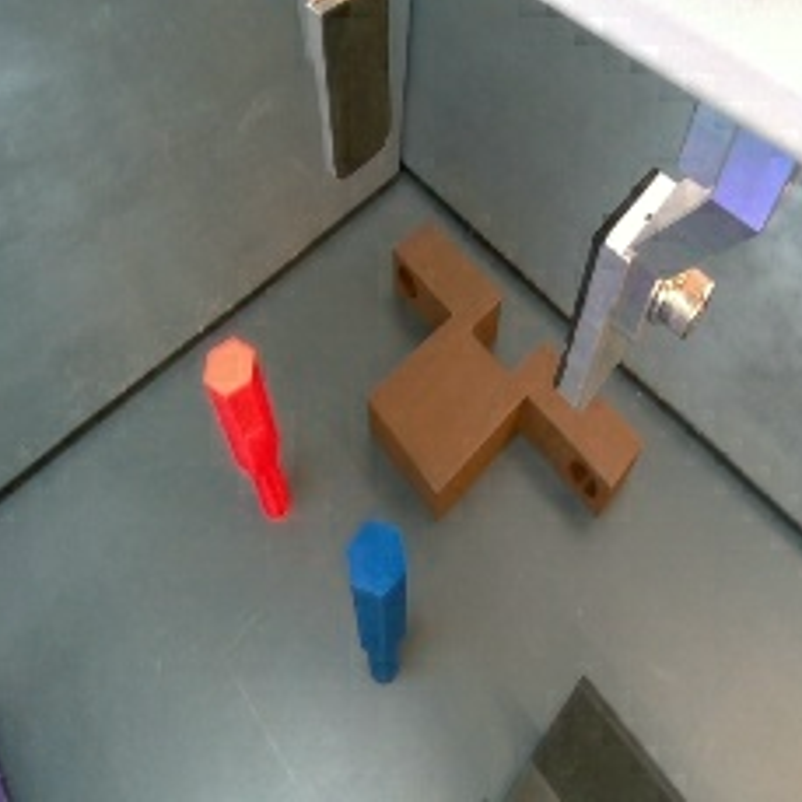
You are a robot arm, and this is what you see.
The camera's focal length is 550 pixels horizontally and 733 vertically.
Do you think the red peg at (250, 425) or the blue peg at (379, 600) is closer to the camera? Reply in plain English.
The blue peg is nearer.
width of the red peg at (250, 425)? In cm, please. Reply in plain English.
Probably around 2.3 cm.
Estimate the real-world distance between the red peg at (250, 425) and the blue peg at (379, 600). In cm, please. Reply in plain English.
Somewhere around 9.4 cm.
